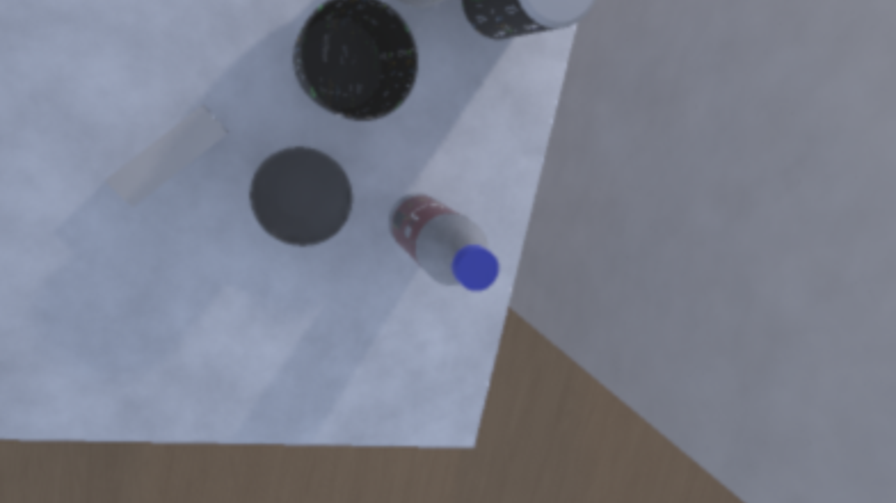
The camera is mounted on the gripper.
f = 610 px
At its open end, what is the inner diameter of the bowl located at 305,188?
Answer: about 7.6 cm
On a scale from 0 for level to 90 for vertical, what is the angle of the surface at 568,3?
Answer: about 1°
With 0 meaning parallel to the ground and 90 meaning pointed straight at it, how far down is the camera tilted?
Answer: about 68°
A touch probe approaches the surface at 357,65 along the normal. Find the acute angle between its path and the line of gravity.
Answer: about 0°
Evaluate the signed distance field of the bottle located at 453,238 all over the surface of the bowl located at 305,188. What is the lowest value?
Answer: about 3.8 cm
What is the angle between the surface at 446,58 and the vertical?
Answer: about 90°
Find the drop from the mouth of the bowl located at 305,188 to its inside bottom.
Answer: about 2.1 cm
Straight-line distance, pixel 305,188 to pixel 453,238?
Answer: about 16.3 cm
